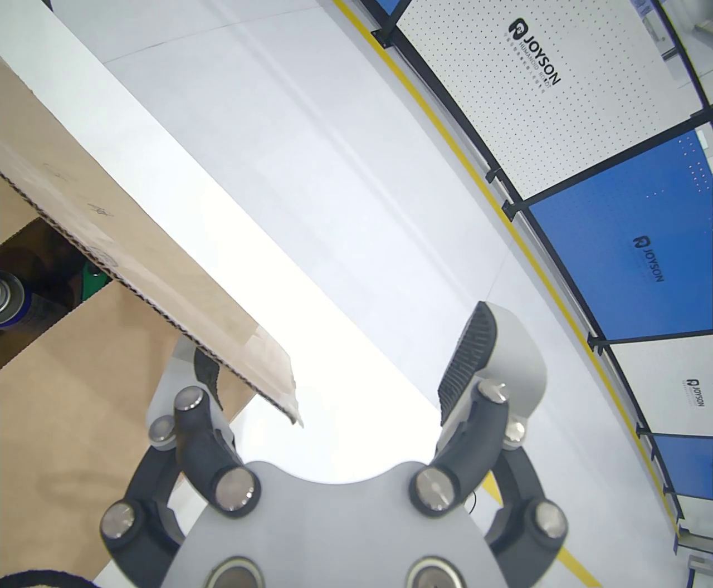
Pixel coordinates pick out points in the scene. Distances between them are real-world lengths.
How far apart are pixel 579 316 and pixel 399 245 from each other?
2075mm

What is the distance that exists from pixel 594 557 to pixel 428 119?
11.508 feet

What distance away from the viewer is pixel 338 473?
382mm

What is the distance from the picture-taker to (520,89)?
1479mm

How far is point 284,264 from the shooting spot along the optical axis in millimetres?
390

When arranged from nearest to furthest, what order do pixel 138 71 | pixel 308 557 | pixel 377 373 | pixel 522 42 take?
pixel 308 557, pixel 377 373, pixel 138 71, pixel 522 42

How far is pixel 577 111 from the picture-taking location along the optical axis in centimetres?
138.3

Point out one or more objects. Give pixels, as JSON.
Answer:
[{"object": "can", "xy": [11, 301]}]

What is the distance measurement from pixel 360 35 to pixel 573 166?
5.144 ft

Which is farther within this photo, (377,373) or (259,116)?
(259,116)

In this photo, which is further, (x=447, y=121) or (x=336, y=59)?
(x=447, y=121)

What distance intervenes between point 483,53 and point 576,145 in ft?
2.60

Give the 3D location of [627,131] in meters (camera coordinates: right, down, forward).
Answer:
(1.541, -0.939, 1.297)

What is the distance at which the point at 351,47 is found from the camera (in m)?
1.45

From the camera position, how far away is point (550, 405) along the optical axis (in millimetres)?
1855

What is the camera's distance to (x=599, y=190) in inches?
62.07

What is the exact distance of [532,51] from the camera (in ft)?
4.34

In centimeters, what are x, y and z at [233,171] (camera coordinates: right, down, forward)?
(-43.6, -48.0, 98.3)
